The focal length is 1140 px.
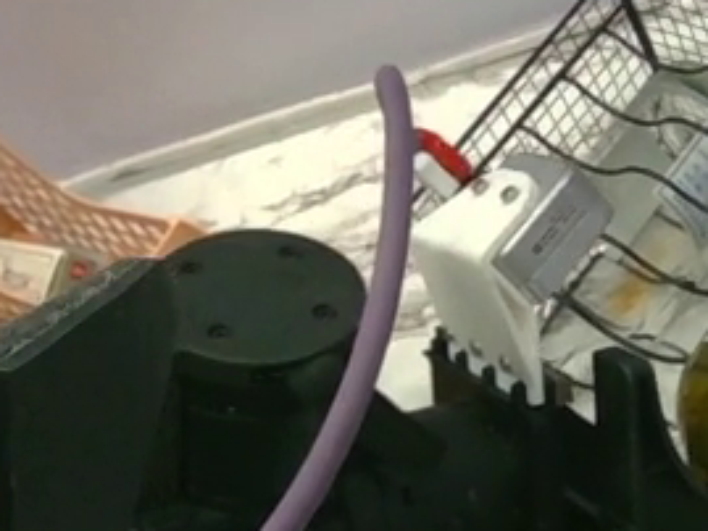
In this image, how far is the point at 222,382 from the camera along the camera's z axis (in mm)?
293

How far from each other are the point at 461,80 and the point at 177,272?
23.45 inches

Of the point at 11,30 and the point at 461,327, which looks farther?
the point at 11,30

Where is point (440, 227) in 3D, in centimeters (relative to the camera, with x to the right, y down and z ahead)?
(2.8, -1.2, 36.0)

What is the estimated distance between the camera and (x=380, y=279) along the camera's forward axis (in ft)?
1.009

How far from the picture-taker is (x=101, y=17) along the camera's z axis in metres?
0.903

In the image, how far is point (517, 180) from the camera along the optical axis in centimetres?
35.2

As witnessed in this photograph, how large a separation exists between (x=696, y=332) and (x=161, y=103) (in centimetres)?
51.5

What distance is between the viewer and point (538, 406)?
0.358 meters

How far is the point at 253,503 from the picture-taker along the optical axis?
0.314 m

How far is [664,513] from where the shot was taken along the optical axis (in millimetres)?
371

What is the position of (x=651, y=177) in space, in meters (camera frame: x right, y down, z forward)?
(0.162, -0.047, 0.603)

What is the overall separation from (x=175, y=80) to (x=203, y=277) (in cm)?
66.3

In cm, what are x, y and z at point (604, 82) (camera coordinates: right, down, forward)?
(17.9, -13.0, 79.5)

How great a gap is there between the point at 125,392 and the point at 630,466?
244 millimetres

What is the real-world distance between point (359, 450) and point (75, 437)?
22.8 cm

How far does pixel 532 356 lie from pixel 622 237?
282 millimetres

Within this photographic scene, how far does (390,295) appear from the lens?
299 millimetres

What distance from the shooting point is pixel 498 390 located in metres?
0.370
